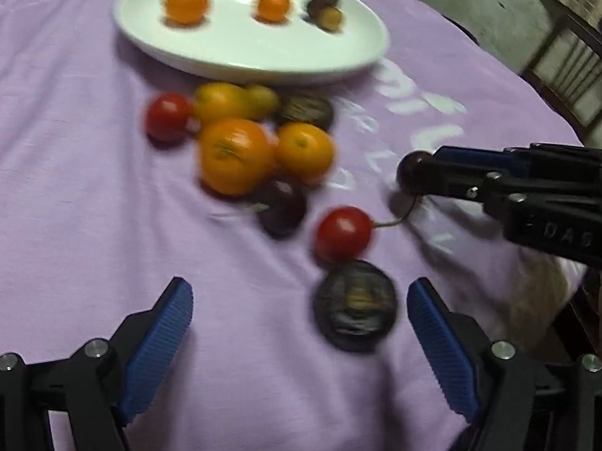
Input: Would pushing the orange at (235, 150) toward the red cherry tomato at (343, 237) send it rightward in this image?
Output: yes
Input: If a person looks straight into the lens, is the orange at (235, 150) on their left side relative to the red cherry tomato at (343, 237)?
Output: no
